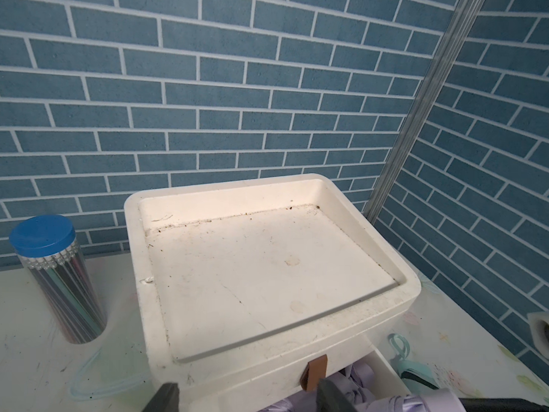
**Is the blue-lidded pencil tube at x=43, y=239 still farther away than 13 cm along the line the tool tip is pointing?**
yes

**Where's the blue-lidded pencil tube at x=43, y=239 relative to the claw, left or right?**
Left!

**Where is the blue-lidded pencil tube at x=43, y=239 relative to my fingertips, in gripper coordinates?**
Left 25.2 cm, down 5.5 cm, forward 22.1 cm

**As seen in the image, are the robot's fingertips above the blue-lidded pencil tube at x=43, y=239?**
No

